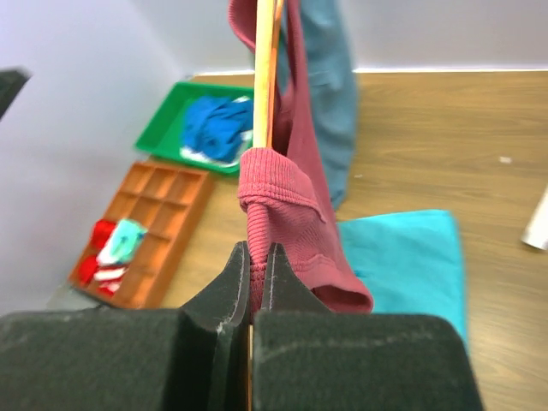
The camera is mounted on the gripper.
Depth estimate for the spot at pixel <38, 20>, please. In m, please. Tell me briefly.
From the viewpoint of this photo, the spot at pixel <38, 20> is 0.731m away.
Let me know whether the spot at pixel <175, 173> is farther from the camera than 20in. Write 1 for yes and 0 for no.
1
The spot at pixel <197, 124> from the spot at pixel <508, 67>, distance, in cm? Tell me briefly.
From the spot at pixel <197, 124> to the spot at pixel <508, 67> it is 72.0cm.
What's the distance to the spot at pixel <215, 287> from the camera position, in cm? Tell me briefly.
The camera is separated from the spot at pixel <215, 287> by 9.4cm.
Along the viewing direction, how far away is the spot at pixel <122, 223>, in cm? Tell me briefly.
In this image, the depth of the spot at pixel <122, 223> is roughly 79.1cm.
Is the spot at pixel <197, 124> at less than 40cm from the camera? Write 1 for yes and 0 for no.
0
